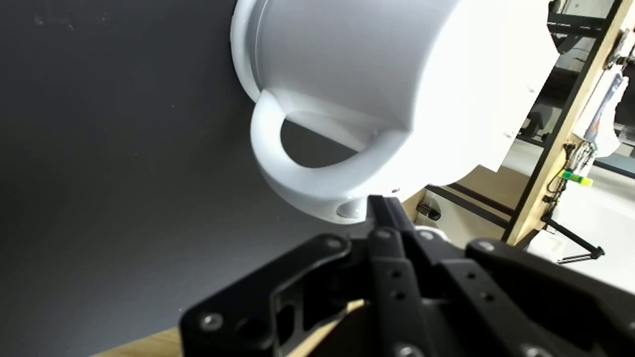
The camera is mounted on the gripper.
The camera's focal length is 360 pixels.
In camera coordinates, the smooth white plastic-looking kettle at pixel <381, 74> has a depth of 19 cm.
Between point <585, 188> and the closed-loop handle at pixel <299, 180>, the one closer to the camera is the closed-loop handle at pixel <299, 180>.
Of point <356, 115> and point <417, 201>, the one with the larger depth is point <417, 201>.
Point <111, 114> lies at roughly 25 cm from the camera.
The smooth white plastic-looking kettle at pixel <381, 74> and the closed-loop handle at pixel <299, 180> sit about 7 cm from each other.
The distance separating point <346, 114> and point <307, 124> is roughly 6 cm.
